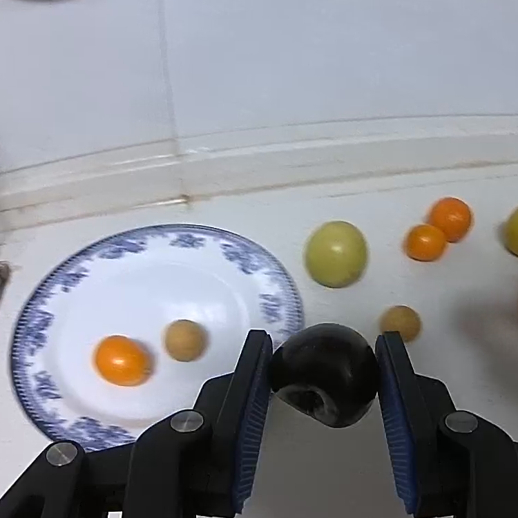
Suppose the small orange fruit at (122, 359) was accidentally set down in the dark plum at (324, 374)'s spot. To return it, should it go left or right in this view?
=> left
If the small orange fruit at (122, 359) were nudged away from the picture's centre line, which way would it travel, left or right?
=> left
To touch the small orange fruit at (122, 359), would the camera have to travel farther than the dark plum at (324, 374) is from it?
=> yes
